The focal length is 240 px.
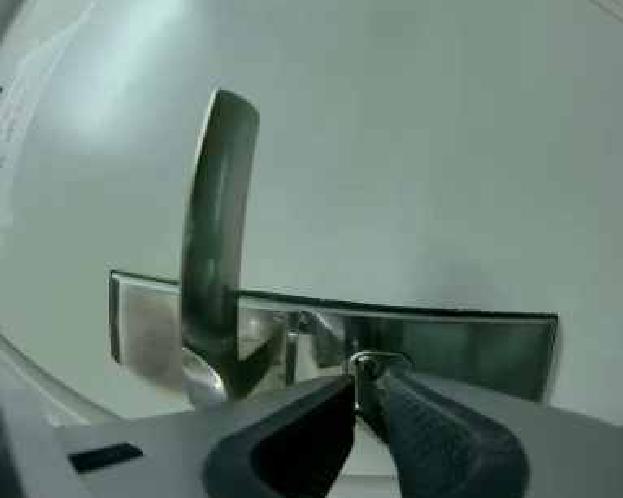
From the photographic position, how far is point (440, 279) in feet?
0.45

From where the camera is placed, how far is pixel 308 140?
15.5 cm

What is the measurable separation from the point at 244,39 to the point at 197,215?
0.576 ft

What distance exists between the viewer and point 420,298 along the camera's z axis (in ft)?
0.46

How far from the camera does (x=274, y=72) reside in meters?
0.16

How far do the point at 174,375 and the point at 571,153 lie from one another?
0.34 m

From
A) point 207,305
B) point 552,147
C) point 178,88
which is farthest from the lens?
point 178,88

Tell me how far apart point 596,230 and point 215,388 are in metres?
0.27

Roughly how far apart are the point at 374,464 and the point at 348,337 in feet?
0.34

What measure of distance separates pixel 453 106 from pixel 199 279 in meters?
0.18

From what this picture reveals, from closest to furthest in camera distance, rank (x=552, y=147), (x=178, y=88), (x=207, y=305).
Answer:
1. (x=207, y=305)
2. (x=552, y=147)
3. (x=178, y=88)

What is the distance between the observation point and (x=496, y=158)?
5.19 inches

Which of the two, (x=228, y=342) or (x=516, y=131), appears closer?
(x=228, y=342)

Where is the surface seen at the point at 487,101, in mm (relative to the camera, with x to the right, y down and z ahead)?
(122, -110, 133)

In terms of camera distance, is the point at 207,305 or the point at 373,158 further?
the point at 373,158

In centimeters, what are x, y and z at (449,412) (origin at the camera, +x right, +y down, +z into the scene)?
(4.0, 5.1, 5.9)

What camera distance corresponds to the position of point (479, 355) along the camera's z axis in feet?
0.40

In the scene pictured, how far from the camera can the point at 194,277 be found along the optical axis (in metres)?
0.09

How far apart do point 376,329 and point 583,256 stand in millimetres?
173

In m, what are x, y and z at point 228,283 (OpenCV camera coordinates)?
(-0.033, 0.014, 0.098)

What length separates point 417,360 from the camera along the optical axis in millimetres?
128

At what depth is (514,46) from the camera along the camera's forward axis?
0.13 m
